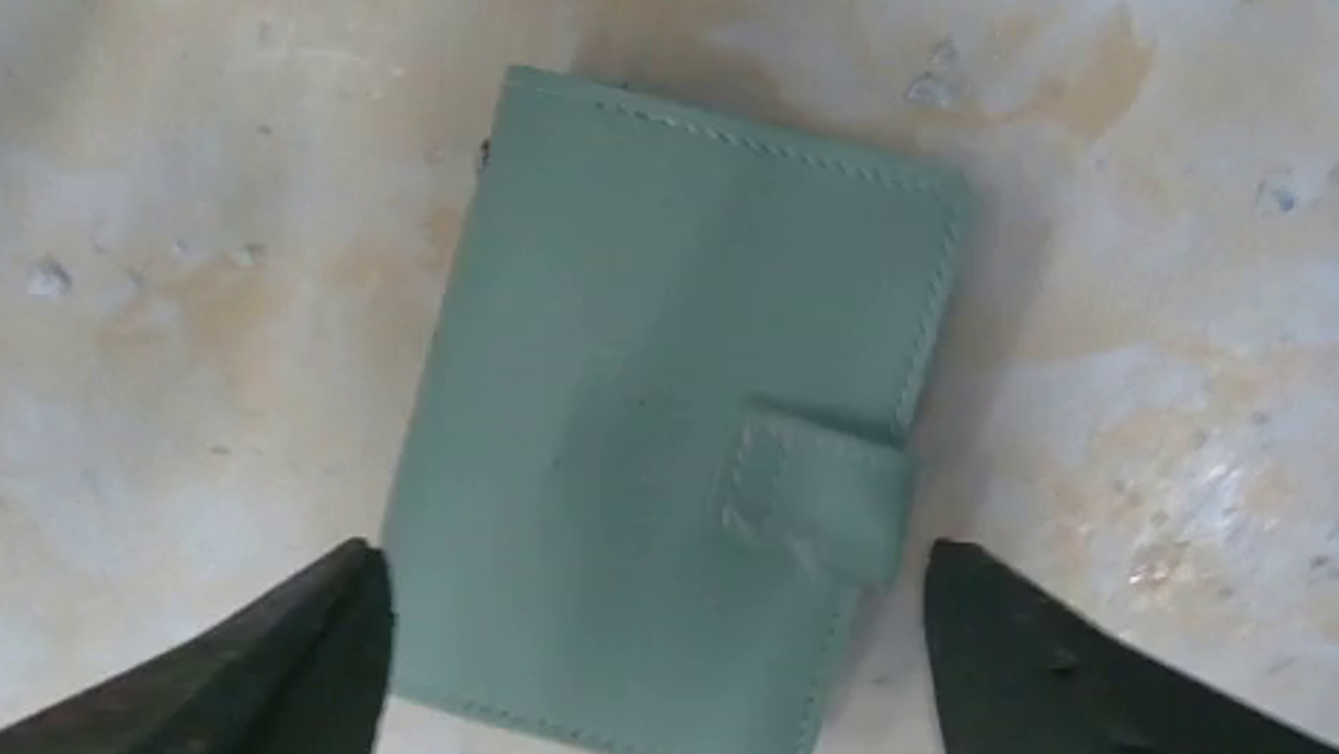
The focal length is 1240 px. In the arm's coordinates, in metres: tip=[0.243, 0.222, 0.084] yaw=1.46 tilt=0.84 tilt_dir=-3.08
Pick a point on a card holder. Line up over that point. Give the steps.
Card holder: pixel (632, 386)
Where the gripper would land: (725, 511)
Gap right in the picture: about -0.014 m
Gap up in the picture: about 0.020 m
Picture right, in the arm's axes = (cos(yaw), sin(yaw)) = (cos(1.46), sin(1.46)) = (0.111, 0.994)
Picture up, in the arm's axes = (-sin(yaw), cos(yaw)) = (-0.994, 0.111)
Move = gap right * picture right + gap up * picture up = -0.014 * (0.111, 0.994) + 0.020 * (-0.994, 0.111) = (-0.021, -0.012) m
New position = tip + move = (0.243, 0.222) + (-0.021, -0.012) = (0.222, 0.210) m
Distance to move = sqrt((-0.021)^2 + (-0.012)^2) = 0.024 m
Lined up already (within 0.02 m)? 0.024 >= 0.02, so no
